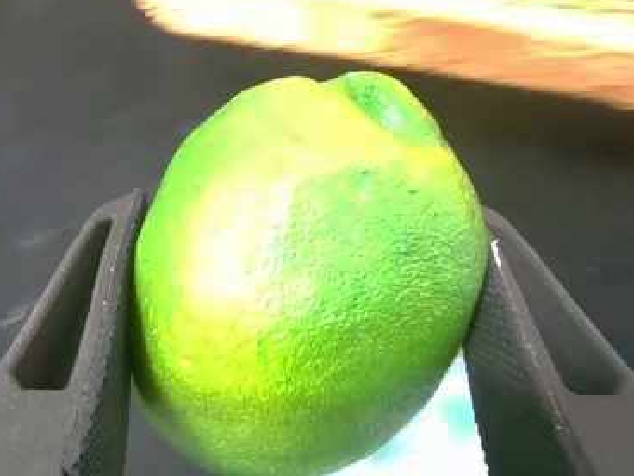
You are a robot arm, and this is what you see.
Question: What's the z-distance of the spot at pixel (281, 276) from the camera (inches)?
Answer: Approximately 3.3 in

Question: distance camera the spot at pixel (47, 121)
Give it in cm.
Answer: Approximately 23.5 cm

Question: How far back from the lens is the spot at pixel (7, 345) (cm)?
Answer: Approximately 23.6 cm

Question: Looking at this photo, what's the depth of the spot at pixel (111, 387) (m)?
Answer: Approximately 0.088 m

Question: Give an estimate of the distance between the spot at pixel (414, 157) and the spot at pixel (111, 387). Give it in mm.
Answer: Approximately 62 mm

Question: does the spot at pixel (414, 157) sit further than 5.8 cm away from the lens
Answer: Yes

